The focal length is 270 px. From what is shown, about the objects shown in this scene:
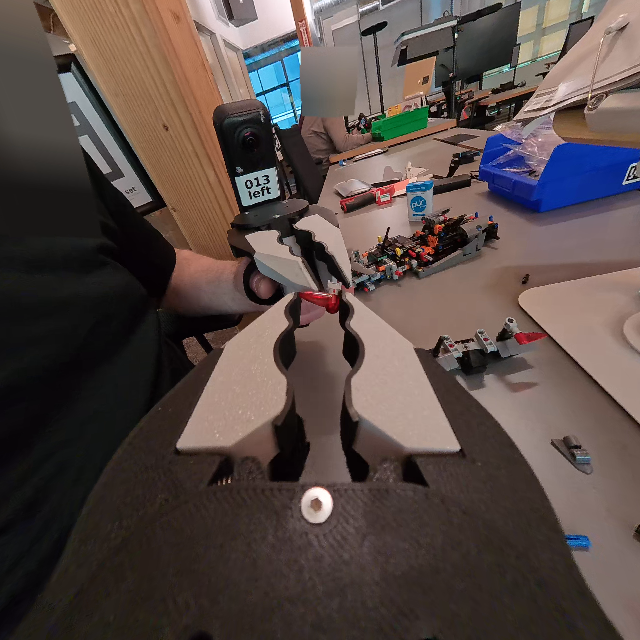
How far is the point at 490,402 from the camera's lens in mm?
226

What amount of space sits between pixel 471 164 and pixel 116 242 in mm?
955

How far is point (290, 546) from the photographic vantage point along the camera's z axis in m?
0.044

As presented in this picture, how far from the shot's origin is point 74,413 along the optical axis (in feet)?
0.564

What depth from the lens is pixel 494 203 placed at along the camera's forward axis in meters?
0.540

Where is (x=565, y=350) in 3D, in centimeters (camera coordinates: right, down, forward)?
(22.1, 2.7, 24.1)

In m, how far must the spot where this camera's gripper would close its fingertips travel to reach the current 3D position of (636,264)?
0.392

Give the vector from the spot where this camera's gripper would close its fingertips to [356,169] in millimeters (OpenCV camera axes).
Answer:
(180, -726, 1167)

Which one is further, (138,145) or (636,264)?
(138,145)

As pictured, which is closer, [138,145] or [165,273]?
[165,273]

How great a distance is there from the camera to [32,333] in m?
0.165

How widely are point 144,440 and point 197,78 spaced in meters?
0.744

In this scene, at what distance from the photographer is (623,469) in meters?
0.169

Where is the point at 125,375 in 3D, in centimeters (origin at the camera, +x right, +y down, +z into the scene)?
(-15.3, 4.4, 21.1)

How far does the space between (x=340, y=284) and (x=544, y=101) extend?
11.65 inches

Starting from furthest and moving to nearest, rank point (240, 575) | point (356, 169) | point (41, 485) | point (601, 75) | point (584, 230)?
point (356, 169)
point (584, 230)
point (601, 75)
point (41, 485)
point (240, 575)

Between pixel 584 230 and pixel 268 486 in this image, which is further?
pixel 584 230

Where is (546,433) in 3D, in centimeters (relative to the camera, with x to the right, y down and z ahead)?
(16.6, 8.3, 19.6)

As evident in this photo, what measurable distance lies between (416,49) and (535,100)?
1.640 metres

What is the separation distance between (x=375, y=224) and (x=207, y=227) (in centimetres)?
41.2

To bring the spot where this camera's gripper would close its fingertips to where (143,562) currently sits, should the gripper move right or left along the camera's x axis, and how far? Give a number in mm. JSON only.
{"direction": "left", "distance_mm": 28}

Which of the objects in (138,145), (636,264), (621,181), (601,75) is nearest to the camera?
(601,75)

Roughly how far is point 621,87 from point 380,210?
21.32 inches

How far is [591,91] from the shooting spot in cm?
19.9

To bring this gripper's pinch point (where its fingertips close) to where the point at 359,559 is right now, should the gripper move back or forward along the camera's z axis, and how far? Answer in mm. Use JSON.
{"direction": "back", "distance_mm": 109}

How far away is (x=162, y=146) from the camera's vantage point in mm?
569

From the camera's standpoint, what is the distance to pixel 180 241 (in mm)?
1303
